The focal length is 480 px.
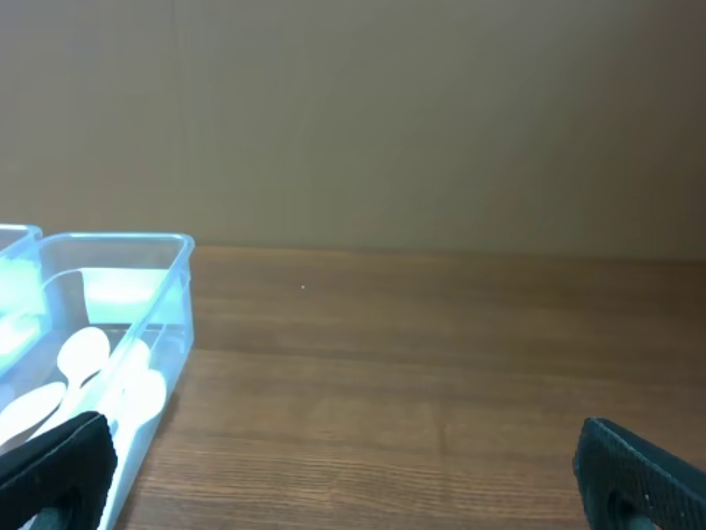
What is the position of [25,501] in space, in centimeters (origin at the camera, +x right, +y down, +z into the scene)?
(-4.8, 3.5, 6.9)

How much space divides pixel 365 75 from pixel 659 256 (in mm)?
451

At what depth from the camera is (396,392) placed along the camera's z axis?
0.385 m

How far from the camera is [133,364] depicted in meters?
0.290

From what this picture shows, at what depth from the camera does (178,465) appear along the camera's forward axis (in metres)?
0.310

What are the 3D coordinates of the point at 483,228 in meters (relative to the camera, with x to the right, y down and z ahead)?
(0.168, -0.047, 0.621)

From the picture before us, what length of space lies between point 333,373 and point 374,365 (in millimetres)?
37

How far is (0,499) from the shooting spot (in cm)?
6.4

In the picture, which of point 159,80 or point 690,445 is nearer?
point 690,445

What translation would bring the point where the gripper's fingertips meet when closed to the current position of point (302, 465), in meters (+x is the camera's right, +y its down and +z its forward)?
(-0.032, 0.098, 0.220)

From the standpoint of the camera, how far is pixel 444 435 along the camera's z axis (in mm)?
346

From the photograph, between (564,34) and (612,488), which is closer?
(612,488)

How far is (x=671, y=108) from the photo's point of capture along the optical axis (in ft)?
1.799

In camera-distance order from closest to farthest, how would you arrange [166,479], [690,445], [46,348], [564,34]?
[166,479]
[690,445]
[46,348]
[564,34]

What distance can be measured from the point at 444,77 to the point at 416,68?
3.3 centimetres

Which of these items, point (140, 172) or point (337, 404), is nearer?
point (337, 404)

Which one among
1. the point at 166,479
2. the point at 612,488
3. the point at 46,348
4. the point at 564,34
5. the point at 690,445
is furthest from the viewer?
the point at 564,34

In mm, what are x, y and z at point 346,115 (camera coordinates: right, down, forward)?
(-8, -175, 560)

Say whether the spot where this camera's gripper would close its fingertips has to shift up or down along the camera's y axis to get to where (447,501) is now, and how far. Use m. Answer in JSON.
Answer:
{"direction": "down", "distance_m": 0.111}

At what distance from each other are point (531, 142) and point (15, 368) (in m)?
0.575

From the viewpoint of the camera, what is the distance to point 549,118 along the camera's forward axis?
0.556m

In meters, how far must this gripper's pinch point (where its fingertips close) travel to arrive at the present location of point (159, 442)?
0.283

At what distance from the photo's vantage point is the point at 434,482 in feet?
1.010

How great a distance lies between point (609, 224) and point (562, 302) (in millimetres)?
163

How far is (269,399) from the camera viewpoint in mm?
372

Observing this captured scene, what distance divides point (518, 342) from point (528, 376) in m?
0.051

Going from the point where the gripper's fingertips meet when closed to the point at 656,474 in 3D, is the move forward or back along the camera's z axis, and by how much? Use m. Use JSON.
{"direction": "back", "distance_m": 0.022}
